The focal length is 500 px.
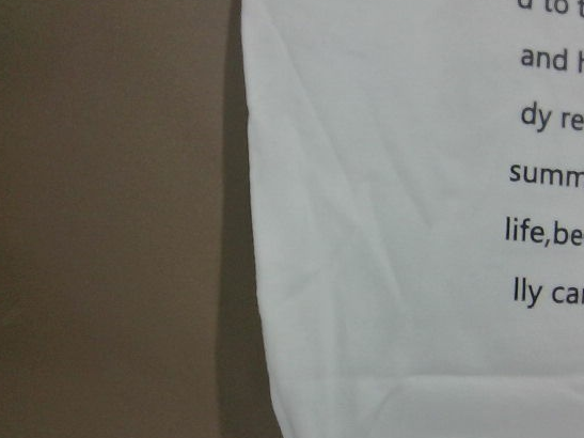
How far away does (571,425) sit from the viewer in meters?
0.190

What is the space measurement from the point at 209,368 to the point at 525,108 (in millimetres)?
154

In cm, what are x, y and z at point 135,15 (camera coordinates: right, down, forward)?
(-5.5, -7.1, 17.3)

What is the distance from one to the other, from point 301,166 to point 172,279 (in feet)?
0.198

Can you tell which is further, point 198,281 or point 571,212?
point 571,212

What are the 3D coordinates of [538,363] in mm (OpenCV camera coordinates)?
(94, 55, 190)

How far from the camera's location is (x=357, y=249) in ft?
0.589

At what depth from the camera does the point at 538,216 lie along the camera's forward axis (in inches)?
7.62

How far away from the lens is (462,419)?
0.184 meters

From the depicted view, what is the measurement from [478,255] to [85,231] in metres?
0.142

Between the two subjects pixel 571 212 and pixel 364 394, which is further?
pixel 571 212

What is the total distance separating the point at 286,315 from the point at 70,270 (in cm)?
7.4

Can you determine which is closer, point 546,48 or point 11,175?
point 11,175

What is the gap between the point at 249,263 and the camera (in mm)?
175

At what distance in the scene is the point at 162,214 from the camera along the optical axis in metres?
0.171

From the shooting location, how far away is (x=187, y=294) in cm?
17.1

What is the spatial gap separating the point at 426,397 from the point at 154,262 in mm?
110

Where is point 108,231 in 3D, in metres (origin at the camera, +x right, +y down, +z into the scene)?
(-0.063, 0.004, 0.168)

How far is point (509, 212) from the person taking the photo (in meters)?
0.192

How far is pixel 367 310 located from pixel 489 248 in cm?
5.3

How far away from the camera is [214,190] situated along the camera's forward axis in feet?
0.573
